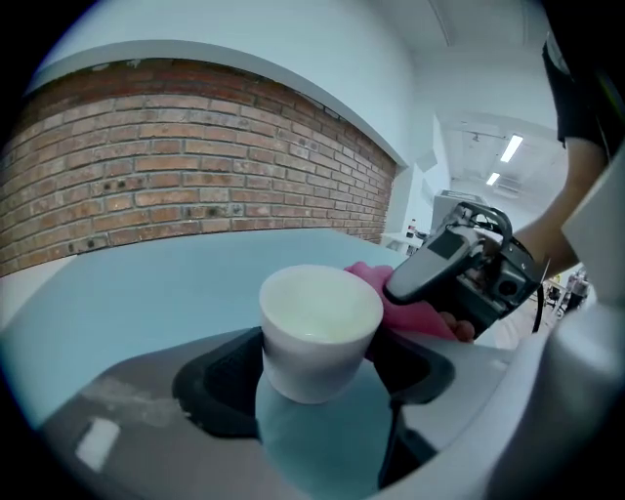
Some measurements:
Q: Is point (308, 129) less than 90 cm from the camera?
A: yep
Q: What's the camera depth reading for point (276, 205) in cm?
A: 56.0 cm
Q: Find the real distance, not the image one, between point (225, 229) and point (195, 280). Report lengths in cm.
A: 30.4 cm
